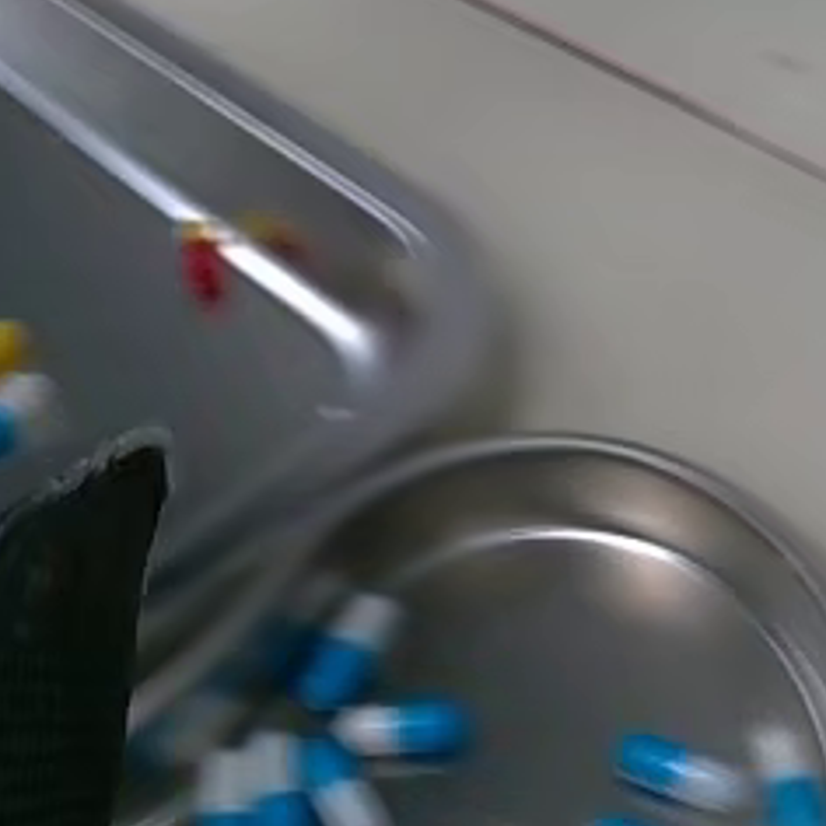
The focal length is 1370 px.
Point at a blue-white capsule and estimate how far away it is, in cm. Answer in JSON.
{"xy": [428, 729], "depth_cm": 21.6}
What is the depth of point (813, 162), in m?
0.313
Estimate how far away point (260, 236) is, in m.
0.307
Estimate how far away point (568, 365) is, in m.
0.271
